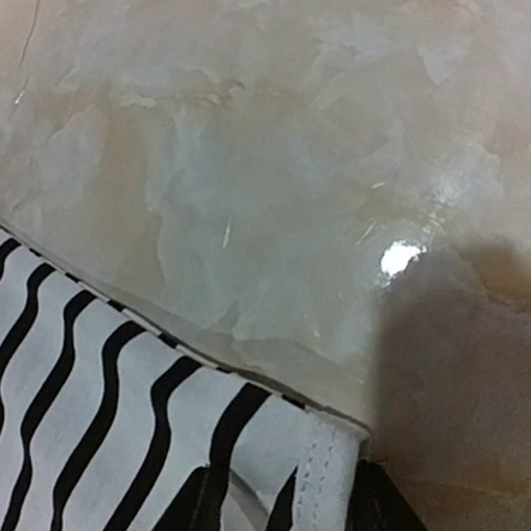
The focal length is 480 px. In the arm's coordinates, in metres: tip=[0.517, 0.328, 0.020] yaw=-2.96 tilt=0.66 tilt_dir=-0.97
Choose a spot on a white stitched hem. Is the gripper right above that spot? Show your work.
White stitched hem: pixel (321, 496)
Where the gripper would land: (286, 487)
Offset right in the image: about 0.009 m
Offset up in the image: about -0.001 m
Image right, in the arm's axes = (cos(yaw), sin(yaw)) = (cos(-2.96), sin(-2.96)) = (-0.984, -0.181)
Image up, in the arm's axes = (-sin(yaw), cos(yaw)) = (0.181, -0.984)
Move = offset right * image right + offset up * image up = 0.009 * (-0.984, -0.181) + (-0.001) * (0.181, -0.984) = (-0.009, -0.001) m
Target = tip + move = (0.517, 0.328) + (-0.009, -0.001) = (0.508, 0.327) m
Length of the move = sqrt((-0.009)^2 + (-0.001)^2) = 0.009 m
Lined up (within 0.02 m)? 0.009 < 0.02, so yes
